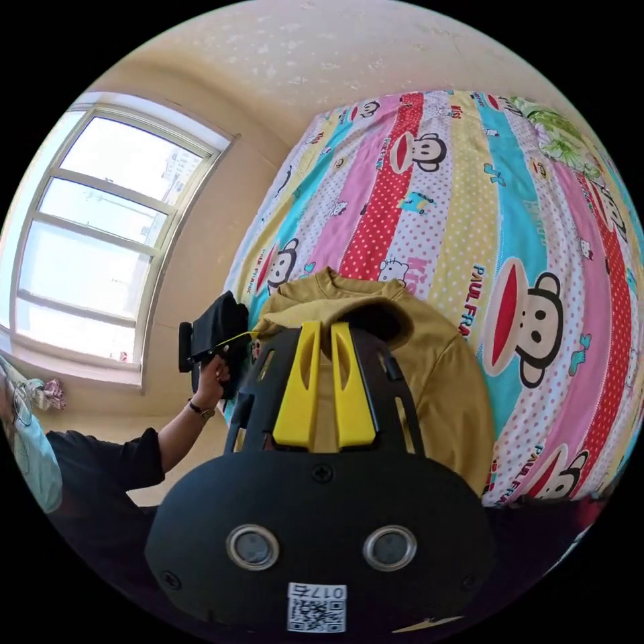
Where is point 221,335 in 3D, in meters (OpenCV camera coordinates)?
(-0.282, 0.017, 0.483)

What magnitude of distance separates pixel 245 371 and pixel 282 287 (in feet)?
0.893

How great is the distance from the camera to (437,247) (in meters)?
0.261

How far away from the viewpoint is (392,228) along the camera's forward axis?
0.322 meters

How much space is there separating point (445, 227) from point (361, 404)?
33.8 centimetres

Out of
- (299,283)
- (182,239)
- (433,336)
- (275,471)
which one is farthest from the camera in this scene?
(182,239)

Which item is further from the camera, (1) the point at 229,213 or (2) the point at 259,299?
(1) the point at 229,213

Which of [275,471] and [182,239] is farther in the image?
[182,239]

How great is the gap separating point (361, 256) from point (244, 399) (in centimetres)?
34.6

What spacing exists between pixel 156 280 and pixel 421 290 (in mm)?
1270

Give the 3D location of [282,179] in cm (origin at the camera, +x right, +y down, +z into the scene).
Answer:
(-15.8, -59.9, 60.2)

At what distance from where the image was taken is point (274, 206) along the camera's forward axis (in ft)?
1.919

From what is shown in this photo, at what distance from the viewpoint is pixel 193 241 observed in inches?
31.98

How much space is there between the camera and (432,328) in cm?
24.4

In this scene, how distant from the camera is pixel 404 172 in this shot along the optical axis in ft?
1.033

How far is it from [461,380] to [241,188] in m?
1.285

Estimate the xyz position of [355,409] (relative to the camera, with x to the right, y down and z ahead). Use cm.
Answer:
(1.3, 3.1, 6.8)

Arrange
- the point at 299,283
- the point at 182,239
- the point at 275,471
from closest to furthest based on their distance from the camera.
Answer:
the point at 275,471
the point at 299,283
the point at 182,239

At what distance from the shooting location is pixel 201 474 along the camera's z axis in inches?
1.56

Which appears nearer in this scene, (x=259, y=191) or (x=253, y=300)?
(x=253, y=300)

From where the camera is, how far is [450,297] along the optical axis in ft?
0.803

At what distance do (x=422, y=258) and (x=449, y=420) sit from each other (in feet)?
0.835

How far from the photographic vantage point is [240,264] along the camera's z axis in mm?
635
